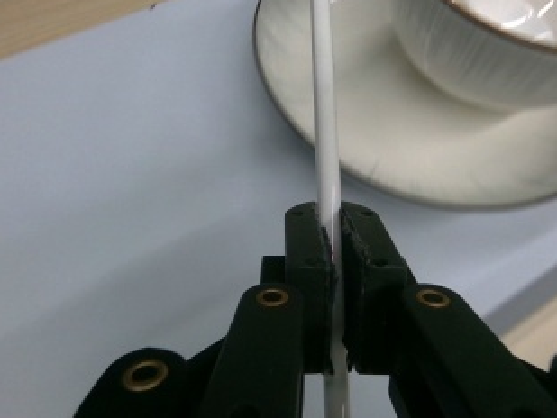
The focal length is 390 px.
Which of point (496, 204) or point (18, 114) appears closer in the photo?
point (496, 204)

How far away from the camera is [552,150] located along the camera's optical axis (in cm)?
17.8

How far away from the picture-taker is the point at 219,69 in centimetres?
21.6

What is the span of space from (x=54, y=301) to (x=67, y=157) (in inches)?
2.78

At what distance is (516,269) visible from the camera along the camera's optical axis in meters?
0.175

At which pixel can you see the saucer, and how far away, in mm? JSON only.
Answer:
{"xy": [415, 148], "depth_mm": 188}

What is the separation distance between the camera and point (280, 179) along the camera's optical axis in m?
0.192

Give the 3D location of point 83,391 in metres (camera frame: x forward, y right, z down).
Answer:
(0.157, -0.077, 0.073)

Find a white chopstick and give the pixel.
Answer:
[325, 110]

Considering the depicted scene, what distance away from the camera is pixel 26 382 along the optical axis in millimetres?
158

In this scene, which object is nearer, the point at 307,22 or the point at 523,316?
the point at 523,316

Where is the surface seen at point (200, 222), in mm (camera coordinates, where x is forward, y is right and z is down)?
(183, -36, 6)

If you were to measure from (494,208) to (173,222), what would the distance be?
13.8cm

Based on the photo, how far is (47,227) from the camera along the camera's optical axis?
0.182 m

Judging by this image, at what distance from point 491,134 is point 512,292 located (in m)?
0.078

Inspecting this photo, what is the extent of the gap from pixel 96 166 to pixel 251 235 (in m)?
0.084

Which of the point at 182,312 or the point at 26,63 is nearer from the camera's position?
the point at 182,312

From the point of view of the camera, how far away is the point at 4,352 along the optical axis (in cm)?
16.2

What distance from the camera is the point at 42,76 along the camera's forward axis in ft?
0.705
